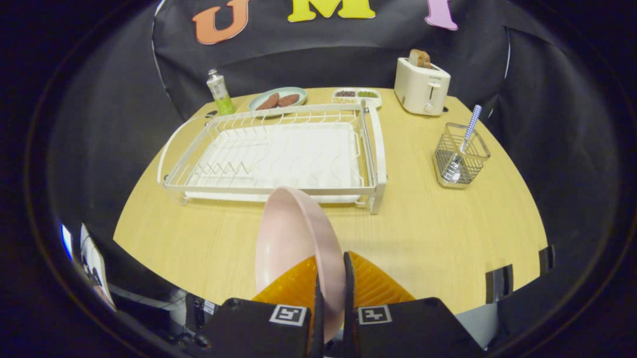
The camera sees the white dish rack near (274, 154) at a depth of 41.9cm.
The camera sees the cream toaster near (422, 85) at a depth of 40.2cm.
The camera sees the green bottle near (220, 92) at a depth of 51.1cm.
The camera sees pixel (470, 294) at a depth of 16.1cm.
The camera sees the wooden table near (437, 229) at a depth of 26.1cm.
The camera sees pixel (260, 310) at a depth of 6.2cm.
